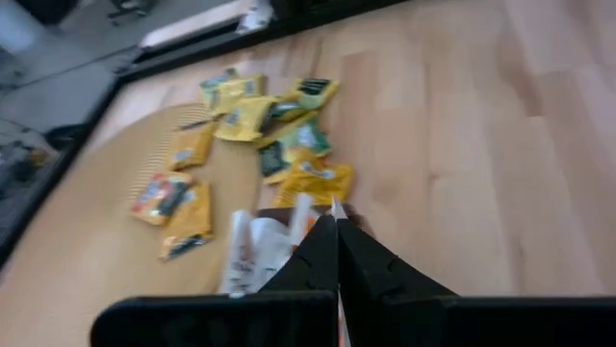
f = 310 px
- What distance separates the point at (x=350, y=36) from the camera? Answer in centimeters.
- 40.7 centimeters
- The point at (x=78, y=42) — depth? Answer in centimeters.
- 392.8 centimeters
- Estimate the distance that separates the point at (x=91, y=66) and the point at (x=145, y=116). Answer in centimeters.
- 366.9 centimeters
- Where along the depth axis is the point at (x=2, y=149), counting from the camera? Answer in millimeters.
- 2675 millimeters
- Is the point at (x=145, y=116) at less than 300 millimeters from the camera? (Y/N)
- N
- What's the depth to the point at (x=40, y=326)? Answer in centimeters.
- 32.2 centimeters
